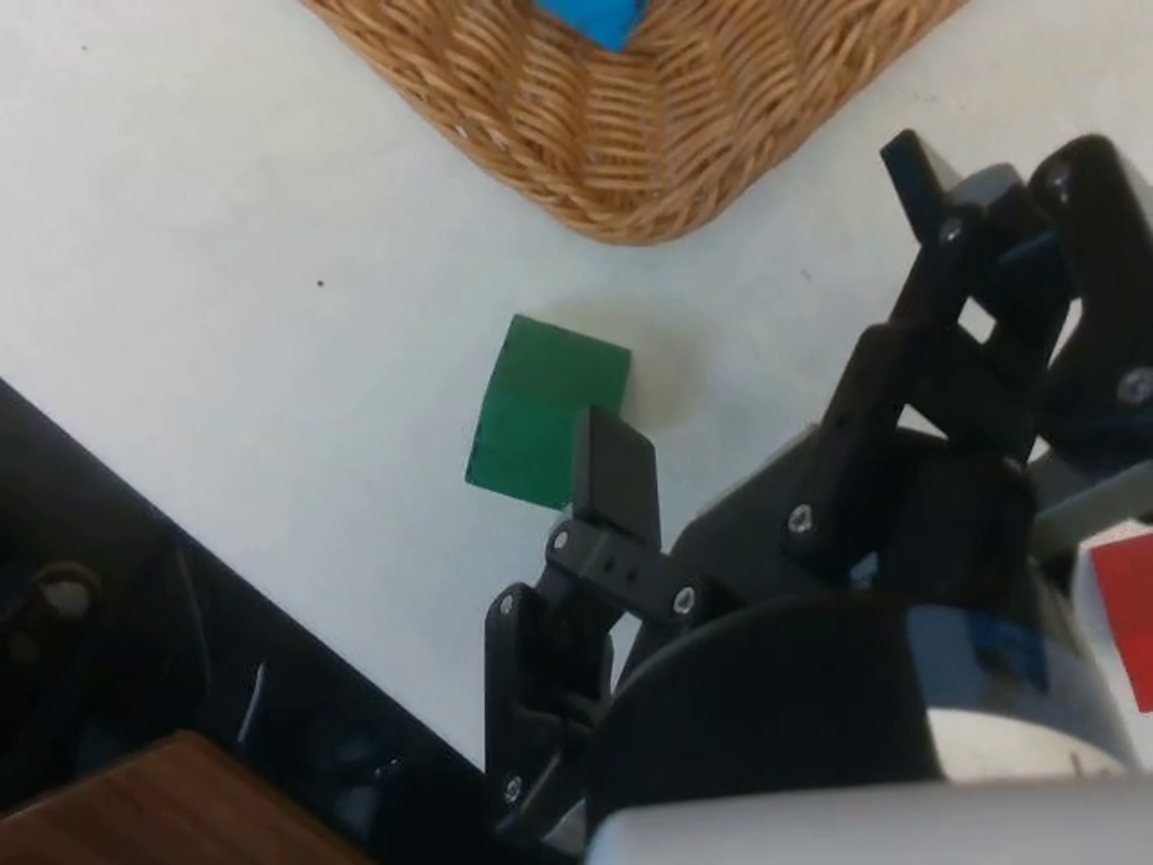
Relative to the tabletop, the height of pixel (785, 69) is fifty millimetres.
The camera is three hundred fifty-eight millimetres above the tabletop.
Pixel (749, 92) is forty-seven millimetres above the tabletop.
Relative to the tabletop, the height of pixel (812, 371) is zero millimetres.
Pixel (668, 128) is thirty-five millimetres above the tabletop.
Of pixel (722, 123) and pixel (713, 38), pixel (713, 38) is lower.
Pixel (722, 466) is zero millimetres above the tabletop.
